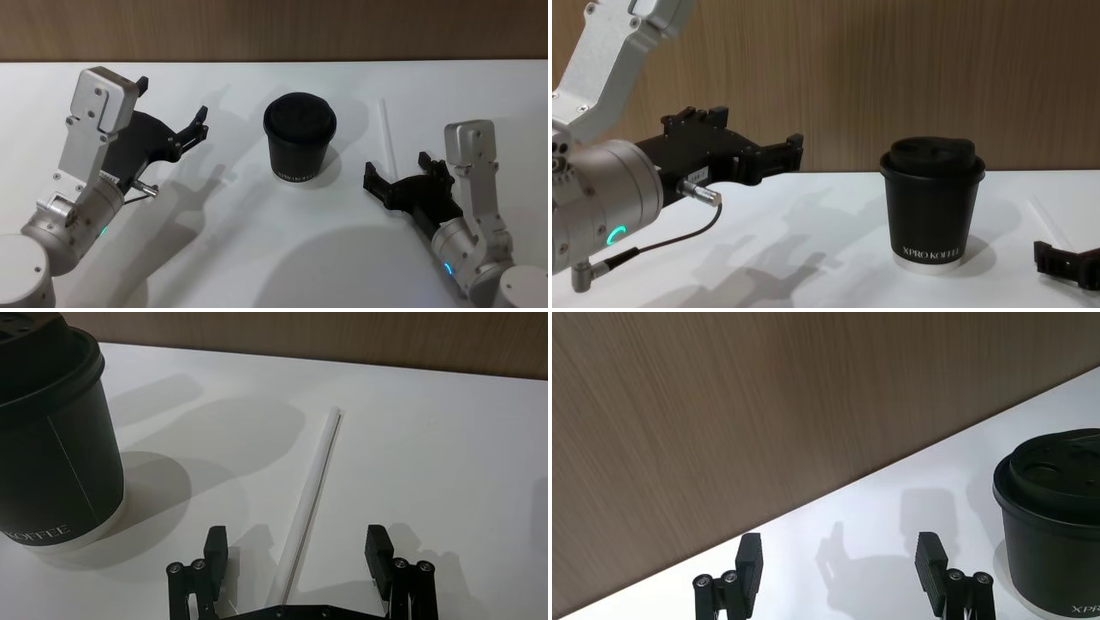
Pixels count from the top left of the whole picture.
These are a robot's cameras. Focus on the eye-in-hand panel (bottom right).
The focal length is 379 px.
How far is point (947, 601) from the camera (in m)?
0.146
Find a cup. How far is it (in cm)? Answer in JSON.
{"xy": [1076, 525], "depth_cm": 18.4}
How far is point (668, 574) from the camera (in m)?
0.362
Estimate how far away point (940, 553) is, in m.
0.163
